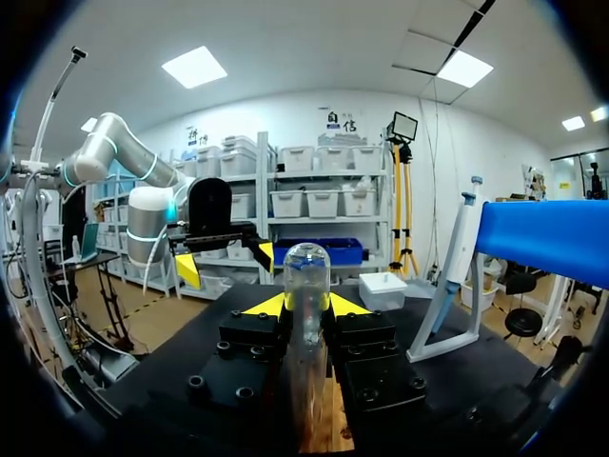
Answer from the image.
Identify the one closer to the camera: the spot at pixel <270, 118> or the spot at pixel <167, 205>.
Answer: The spot at pixel <167, 205> sits closer.
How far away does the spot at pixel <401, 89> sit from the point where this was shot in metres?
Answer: Roughly 2.06 meters from the viewpoint.
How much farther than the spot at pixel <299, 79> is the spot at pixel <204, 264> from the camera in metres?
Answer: 0.31 meters farther.
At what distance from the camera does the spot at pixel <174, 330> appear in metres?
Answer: That's 1.31 meters.
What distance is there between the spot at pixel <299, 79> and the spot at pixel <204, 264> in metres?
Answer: Somewhere around 2.62 meters.
